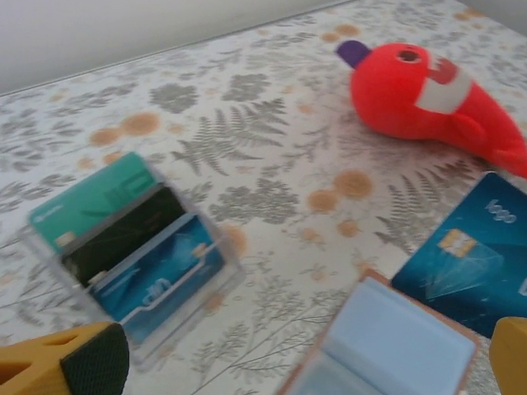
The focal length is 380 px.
Compared with panning right, does panning the camera left carry less or more chance of the plush toy blocking the middle of the view? -> less
Which side of the frame should the arm head for if it wants to avoid the card at [87, 203]: left or right? -> right
A scan reads the image's pixels row by row starting from the top. Which does it reach first, the card at [87, 203] or the plush toy? -> the plush toy
In the camera image, is it false that the card at [87, 203] isn't on the plush toy's left? -> yes
